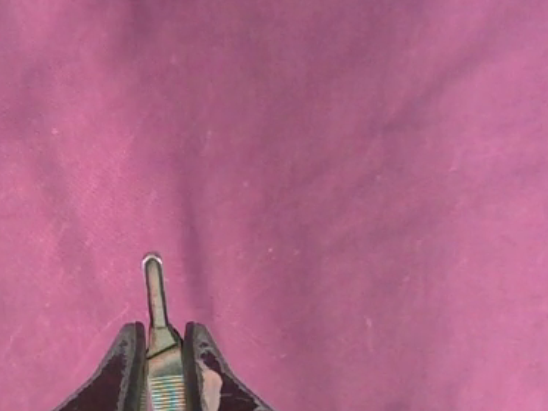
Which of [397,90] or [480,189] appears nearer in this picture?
[397,90]

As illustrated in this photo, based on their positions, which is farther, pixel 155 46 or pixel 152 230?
pixel 152 230

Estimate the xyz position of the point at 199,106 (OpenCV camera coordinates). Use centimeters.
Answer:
(-2.7, -3.5, 22.7)

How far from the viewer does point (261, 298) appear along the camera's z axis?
0.269 metres

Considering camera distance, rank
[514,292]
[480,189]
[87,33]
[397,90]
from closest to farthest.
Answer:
1. [87,33]
2. [397,90]
3. [480,189]
4. [514,292]

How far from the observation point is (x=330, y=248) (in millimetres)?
262

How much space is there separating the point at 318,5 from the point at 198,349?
141 millimetres

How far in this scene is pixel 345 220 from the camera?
10.14 inches

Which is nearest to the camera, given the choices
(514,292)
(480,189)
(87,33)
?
(87,33)

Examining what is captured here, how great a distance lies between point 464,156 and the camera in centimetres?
25.3

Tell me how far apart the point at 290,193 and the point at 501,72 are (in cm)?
8.3

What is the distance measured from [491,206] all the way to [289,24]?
110 mm

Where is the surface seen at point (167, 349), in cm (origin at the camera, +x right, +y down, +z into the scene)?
(-2.1, 2.8, 12.0)

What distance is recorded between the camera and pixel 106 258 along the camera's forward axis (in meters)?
0.248

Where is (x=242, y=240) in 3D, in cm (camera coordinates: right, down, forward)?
(-1.3, 1.4, 25.4)

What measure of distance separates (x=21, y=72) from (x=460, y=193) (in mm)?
169

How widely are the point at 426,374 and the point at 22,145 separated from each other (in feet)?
0.673

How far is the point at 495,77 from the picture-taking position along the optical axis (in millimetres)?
240

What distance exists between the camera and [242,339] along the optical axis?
27.7cm

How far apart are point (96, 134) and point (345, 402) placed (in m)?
0.172

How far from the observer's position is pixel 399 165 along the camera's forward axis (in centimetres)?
25.0

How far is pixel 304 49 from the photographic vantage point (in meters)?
0.224
